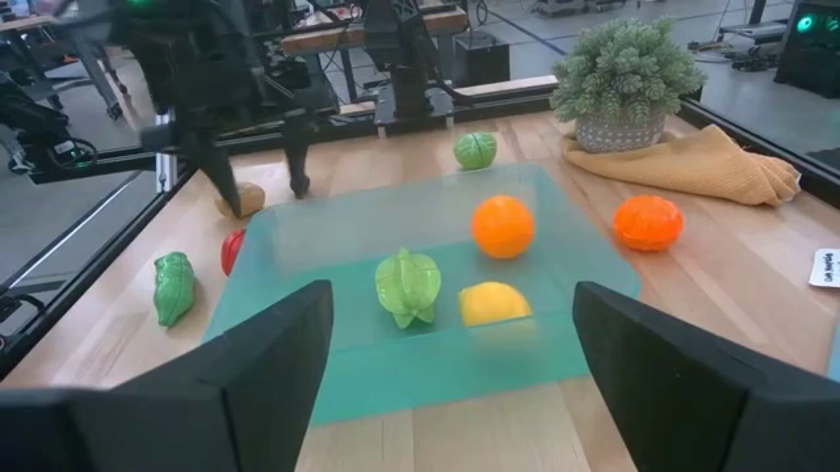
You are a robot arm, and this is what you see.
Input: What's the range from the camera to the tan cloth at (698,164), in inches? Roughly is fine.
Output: 16 in
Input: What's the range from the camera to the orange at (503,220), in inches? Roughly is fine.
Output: 14 in
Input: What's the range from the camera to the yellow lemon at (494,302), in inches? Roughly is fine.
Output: 12 in
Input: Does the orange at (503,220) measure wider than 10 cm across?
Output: no
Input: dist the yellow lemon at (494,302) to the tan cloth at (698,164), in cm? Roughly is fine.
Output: 28 cm
